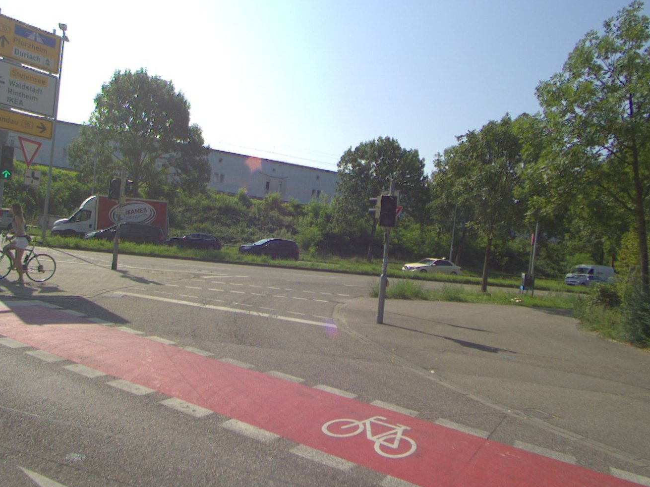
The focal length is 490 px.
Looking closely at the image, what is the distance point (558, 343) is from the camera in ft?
39.1

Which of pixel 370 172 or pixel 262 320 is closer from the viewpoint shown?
pixel 262 320

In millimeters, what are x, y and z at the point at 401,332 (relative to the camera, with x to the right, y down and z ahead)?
(1699, 1928, 11205)

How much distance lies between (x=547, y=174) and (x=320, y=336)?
23.6 ft

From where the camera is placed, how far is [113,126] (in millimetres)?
35948

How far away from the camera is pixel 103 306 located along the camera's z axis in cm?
887

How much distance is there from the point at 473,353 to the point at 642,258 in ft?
33.0

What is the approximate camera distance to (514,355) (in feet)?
31.9

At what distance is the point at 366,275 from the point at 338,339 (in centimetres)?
2168

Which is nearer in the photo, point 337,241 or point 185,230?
point 185,230

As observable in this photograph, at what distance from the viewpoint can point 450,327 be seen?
1295 centimetres

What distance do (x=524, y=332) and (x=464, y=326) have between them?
58.4 inches

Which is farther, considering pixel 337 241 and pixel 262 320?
pixel 337 241

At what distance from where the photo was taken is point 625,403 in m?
7.14

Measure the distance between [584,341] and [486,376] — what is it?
20.2 ft

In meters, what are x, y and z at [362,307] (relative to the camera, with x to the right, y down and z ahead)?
(1.14, 1.94, 15.52)

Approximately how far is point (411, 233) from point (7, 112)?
2056 inches

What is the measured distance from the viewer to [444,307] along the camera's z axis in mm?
18344

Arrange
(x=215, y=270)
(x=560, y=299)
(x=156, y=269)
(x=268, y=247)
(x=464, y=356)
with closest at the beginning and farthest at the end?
(x=464, y=356) < (x=156, y=269) < (x=215, y=270) < (x=560, y=299) < (x=268, y=247)

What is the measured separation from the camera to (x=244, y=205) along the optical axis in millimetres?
54666

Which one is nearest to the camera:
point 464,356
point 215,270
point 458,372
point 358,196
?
point 458,372

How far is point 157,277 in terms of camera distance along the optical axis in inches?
631

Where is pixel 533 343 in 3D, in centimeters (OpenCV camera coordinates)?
(465, 217, 1155)
